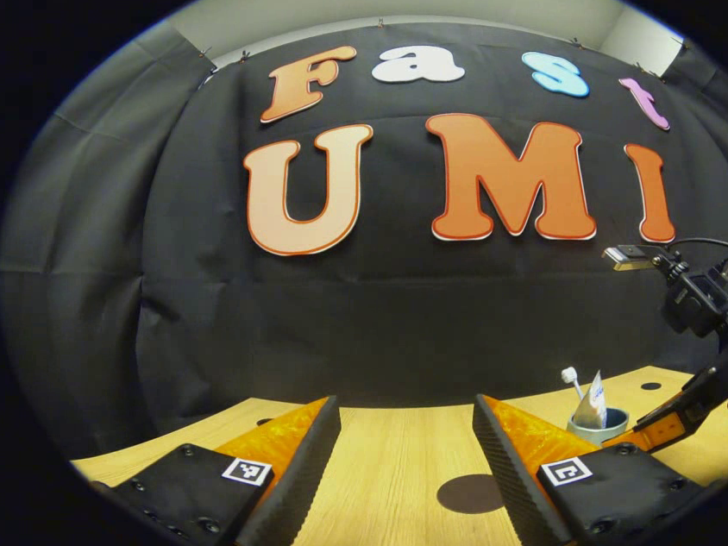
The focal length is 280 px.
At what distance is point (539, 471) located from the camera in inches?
2.07

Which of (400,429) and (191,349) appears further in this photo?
(191,349)

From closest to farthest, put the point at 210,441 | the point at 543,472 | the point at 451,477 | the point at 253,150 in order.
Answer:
the point at 543,472, the point at 451,477, the point at 210,441, the point at 253,150

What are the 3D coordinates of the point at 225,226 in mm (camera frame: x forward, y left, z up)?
(635, 357, 136)

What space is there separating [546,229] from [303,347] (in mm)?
609

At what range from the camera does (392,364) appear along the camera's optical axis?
561 mm

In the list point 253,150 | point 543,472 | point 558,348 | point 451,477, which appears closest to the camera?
point 543,472

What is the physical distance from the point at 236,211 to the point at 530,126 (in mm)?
754

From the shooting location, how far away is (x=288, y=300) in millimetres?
597

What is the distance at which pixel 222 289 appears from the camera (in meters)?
0.622

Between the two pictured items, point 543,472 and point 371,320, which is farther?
point 371,320

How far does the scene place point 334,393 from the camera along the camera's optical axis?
0.589 m

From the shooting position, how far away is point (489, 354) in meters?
0.523

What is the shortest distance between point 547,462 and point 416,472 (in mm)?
374

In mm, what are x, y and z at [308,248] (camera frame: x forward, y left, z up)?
(563, 116, 57)

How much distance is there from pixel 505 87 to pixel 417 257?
0.569 meters

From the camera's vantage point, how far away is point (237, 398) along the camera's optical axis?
611 mm

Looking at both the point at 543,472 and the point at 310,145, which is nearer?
the point at 543,472

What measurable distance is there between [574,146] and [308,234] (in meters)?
0.674

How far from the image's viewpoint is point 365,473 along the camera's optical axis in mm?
319

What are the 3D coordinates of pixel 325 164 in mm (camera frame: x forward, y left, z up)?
(567, 92, 273)

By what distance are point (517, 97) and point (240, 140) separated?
2.469 ft

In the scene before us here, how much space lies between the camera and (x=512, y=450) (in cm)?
7.1
